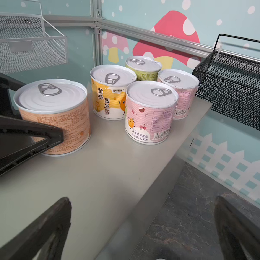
With a tolerance of 2 in, is the gripper pointed at the orange can located at [54, 117]? (Y/N)
=> N.
Is the gripper going to be short of the orange can located at [54, 117] even after moving 2 in in the direction it points? (Y/N)
=> Y.
